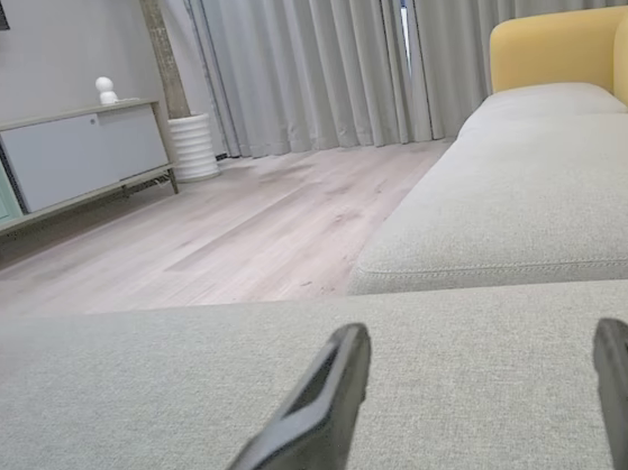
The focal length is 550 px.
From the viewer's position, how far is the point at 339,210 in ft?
7.788

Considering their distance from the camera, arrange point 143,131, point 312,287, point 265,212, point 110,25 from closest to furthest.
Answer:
point 312,287, point 265,212, point 143,131, point 110,25

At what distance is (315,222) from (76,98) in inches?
63.97

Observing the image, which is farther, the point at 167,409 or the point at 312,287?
the point at 312,287

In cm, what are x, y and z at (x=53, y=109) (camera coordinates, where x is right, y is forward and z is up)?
(-118.8, 310.6, 57.9)

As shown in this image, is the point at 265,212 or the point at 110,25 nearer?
the point at 265,212

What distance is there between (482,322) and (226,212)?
235.3 cm

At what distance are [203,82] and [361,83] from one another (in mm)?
1087

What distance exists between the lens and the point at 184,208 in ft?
9.629

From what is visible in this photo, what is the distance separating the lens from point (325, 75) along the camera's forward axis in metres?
3.881

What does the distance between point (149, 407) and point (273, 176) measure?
2.983 m

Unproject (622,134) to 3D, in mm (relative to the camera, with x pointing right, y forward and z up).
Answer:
(649, 1095, 227)

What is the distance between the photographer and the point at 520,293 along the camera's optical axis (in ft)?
1.448

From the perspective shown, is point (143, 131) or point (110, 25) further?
point (110, 25)

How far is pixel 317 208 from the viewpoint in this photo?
8.142 feet

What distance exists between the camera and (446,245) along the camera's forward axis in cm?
68.2

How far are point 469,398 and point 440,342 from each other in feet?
0.237

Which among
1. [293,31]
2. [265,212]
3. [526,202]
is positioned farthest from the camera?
[293,31]

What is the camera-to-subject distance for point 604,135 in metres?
1.111

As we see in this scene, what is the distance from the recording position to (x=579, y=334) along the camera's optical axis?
0.344 meters

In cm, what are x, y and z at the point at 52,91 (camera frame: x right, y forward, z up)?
(-118.9, 310.4, 66.2)

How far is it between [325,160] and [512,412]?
335.3 cm

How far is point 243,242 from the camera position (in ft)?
7.103
